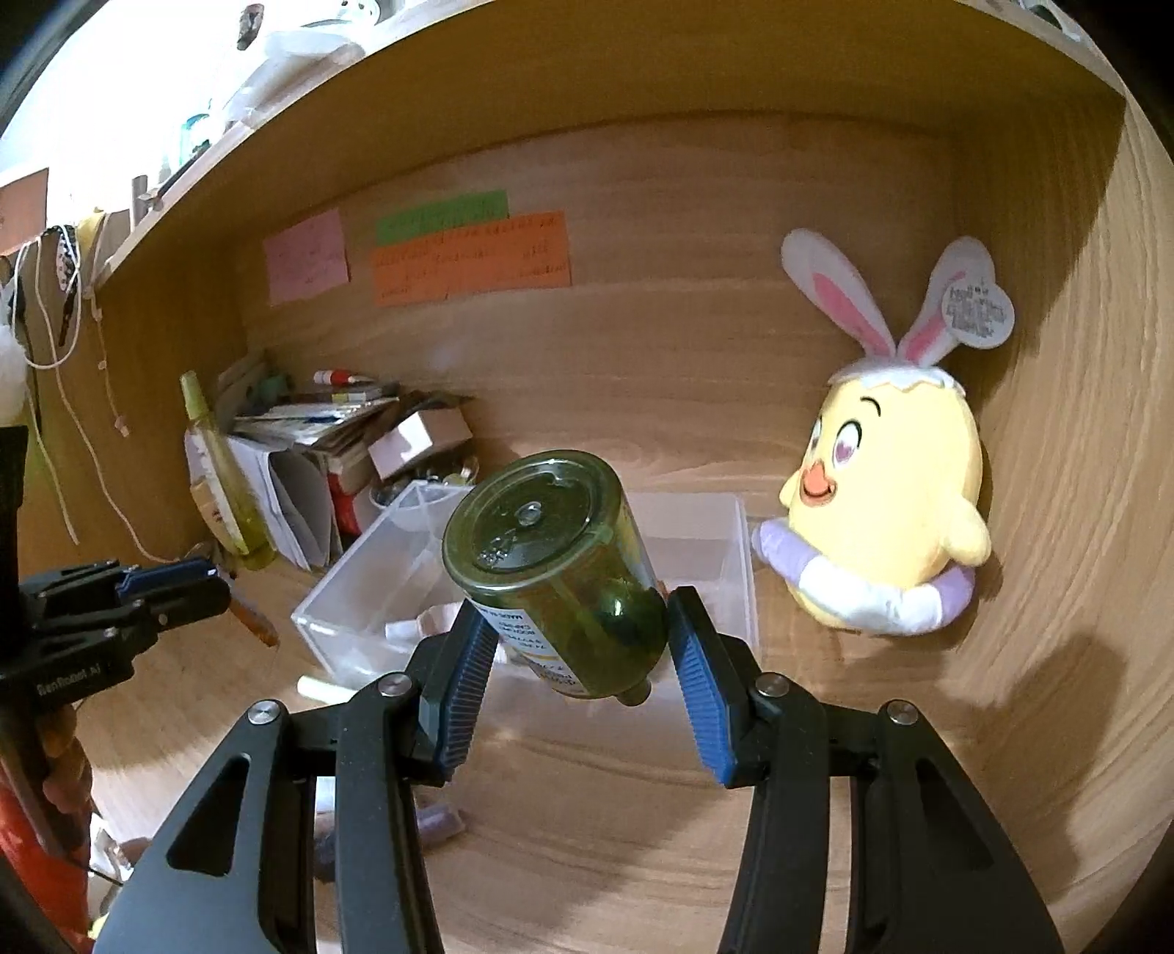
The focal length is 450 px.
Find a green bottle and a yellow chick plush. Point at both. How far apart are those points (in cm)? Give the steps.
Green bottle: pixel (544, 544), depth: about 8.4 cm
Yellow chick plush: pixel (882, 492), depth: about 20.7 cm
Difference in the image plane: about 17.2 cm
Depth difference = 20.7 - 8.4 = 12.3 cm
Total distance = sqrt(difference in the image plane^2 + depth difference^2) = sqrt(17.2^2 + 12.3^2) = 21.1 cm
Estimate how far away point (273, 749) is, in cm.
5.2
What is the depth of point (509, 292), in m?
0.36
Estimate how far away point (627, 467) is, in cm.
41.3
